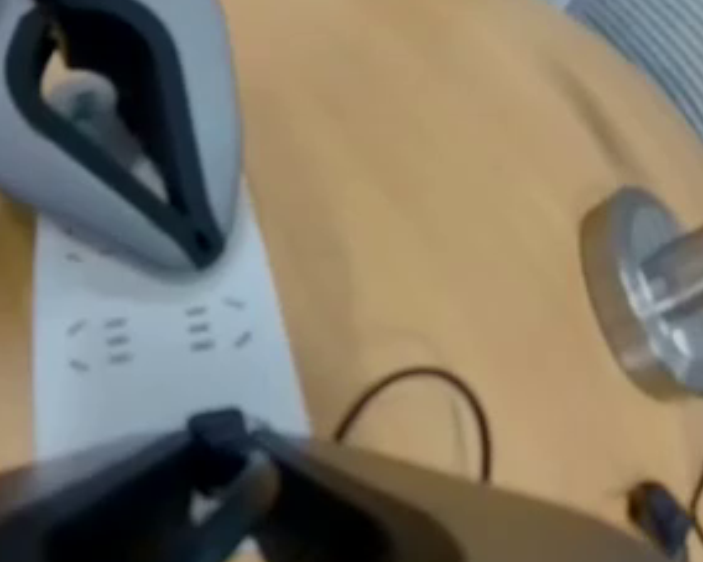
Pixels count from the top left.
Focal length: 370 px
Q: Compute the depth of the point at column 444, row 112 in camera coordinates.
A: 0.267 m
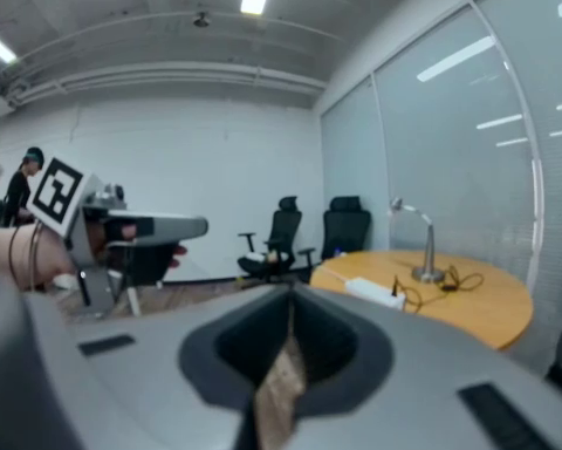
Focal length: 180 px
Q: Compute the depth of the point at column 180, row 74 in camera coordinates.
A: 1.505 m
